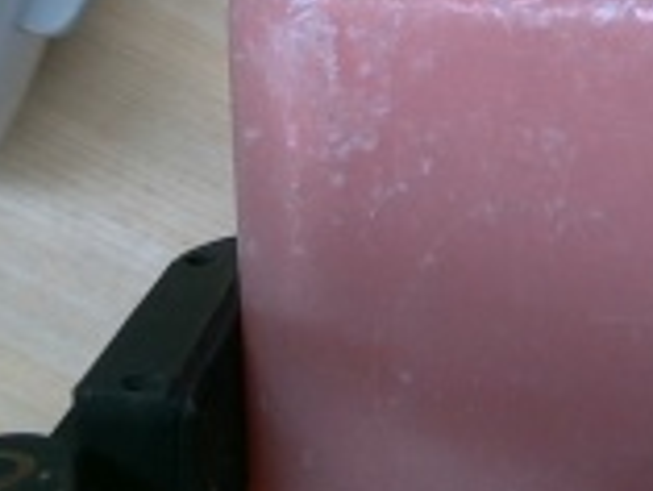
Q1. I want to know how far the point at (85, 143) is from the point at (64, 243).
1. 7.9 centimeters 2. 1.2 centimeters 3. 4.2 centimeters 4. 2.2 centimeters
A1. 4.

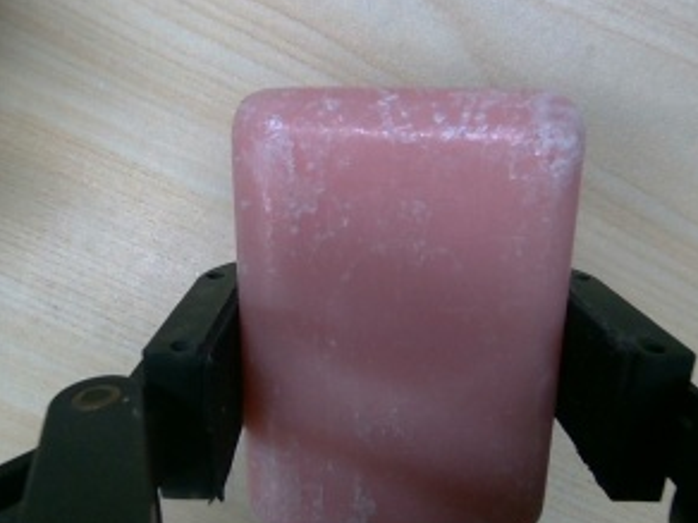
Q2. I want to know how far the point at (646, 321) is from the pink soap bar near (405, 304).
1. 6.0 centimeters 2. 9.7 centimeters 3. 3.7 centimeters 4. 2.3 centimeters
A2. 3.

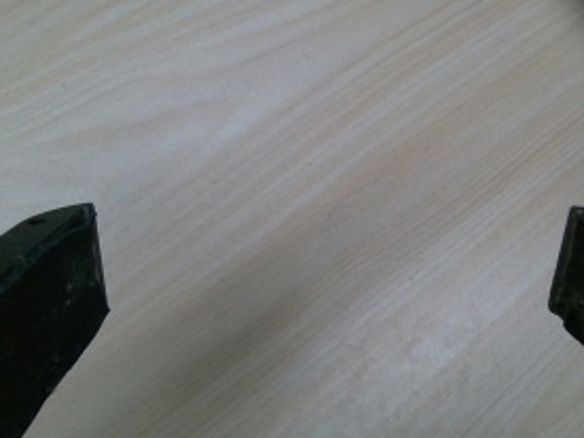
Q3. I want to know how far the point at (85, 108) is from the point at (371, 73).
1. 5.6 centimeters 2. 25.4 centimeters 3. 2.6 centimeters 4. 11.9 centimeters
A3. 4.

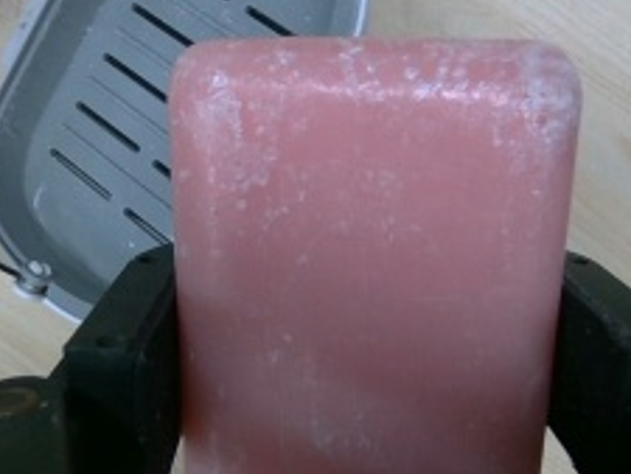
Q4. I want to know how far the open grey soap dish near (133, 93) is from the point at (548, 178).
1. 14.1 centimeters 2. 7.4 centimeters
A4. 1.

